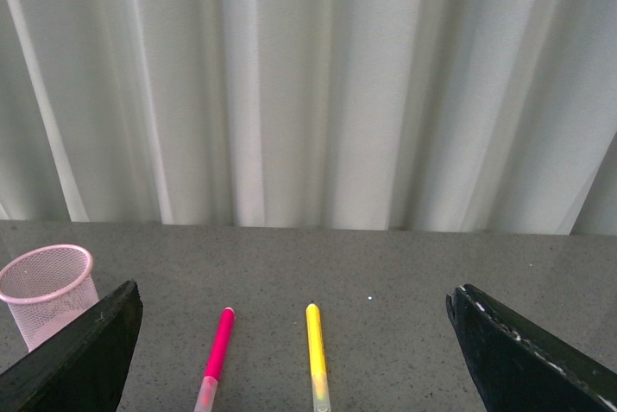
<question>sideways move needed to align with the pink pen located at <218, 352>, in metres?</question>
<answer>Best guess: 0.053 m left.</answer>
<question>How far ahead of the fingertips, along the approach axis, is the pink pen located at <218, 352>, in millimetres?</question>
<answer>Still 187 mm.</answer>
